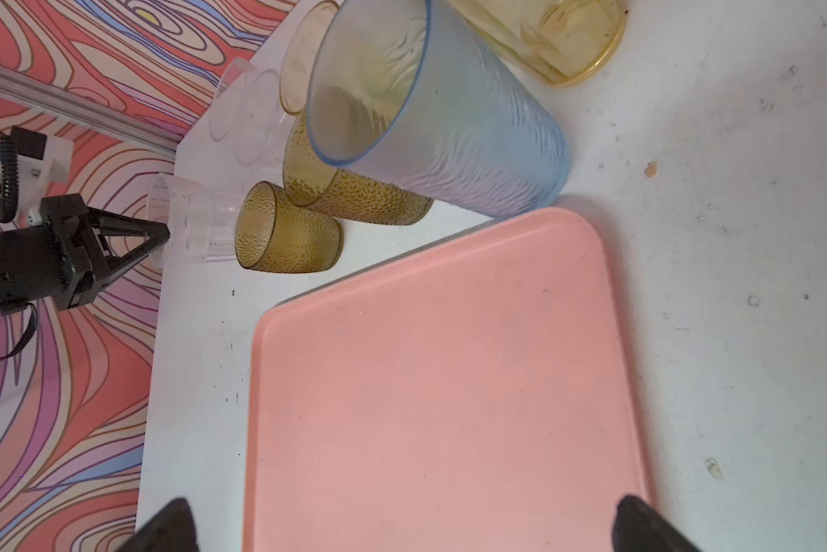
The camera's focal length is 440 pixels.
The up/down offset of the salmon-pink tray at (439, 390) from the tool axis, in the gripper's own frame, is 0.12 m down.
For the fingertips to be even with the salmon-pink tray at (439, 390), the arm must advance 0.18 m.
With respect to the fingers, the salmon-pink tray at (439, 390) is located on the right.
